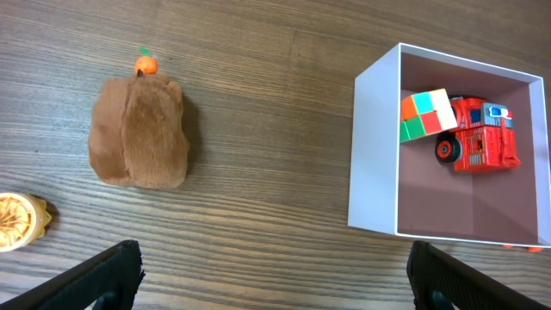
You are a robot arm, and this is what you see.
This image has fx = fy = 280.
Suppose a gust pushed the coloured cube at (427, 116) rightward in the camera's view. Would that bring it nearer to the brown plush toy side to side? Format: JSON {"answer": "no"}
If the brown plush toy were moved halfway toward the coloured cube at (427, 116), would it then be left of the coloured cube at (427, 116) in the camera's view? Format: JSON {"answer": "yes"}
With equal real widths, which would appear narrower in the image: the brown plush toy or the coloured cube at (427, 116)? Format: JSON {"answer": "the coloured cube"}
